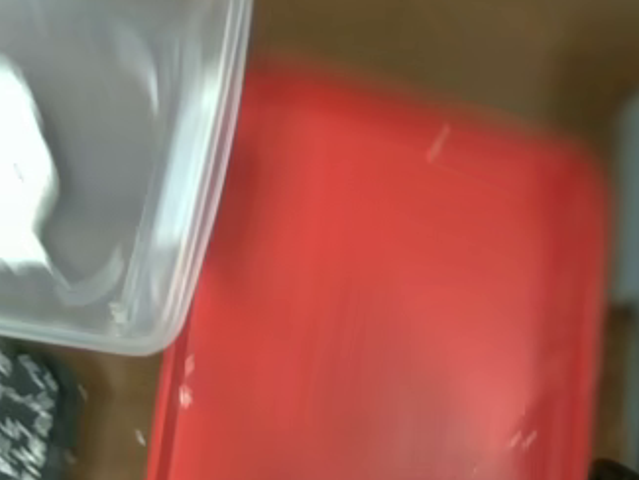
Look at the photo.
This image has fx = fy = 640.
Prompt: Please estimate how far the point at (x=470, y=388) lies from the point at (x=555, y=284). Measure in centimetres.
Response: 10.2 cm

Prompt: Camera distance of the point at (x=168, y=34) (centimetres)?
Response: 36.9 cm

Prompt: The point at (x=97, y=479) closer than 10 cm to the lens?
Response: no

